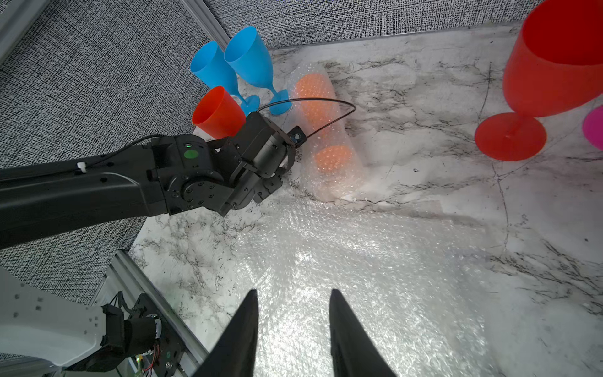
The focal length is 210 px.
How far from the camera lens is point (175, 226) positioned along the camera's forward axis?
0.58 meters

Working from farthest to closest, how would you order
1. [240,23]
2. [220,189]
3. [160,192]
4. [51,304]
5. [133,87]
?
1. [240,23]
2. [133,87]
3. [51,304]
4. [220,189]
5. [160,192]

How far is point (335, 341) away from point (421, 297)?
277 millimetres

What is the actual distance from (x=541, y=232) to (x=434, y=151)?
0.514 feet

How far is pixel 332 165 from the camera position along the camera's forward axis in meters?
0.36

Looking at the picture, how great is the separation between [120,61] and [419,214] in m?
0.80

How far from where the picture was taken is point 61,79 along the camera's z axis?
1.637ft

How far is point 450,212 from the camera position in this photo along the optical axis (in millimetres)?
308

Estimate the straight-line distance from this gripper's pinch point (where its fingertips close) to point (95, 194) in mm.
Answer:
224

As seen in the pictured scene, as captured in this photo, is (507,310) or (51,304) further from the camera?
(51,304)

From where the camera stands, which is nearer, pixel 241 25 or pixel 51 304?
pixel 51 304

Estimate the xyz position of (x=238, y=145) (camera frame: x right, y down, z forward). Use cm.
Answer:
(-7.4, -4.6, 28.3)

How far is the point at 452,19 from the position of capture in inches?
16.19

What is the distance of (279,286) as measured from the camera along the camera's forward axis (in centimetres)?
38.3

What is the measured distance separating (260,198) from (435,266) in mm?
268

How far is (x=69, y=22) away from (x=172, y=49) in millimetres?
229

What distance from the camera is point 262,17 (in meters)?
0.62

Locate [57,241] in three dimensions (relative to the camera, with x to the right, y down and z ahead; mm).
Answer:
(-617, 144, 549)

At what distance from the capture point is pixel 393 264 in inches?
12.41

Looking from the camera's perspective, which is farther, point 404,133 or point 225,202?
point 404,133

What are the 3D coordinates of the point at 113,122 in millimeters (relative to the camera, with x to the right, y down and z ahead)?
(-507, -158, 592)

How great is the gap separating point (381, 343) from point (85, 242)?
30.39 inches

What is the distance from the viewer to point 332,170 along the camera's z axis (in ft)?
1.17

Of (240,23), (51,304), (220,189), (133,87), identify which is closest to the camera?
(220,189)

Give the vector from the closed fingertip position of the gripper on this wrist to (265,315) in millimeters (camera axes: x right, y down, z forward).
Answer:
(-50, 168, 279)

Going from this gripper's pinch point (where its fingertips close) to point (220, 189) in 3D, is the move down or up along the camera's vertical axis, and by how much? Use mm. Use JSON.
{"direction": "up", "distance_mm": 43}

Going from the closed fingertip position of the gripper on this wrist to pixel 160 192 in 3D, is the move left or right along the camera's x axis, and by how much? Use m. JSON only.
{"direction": "left", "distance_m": 0.149}
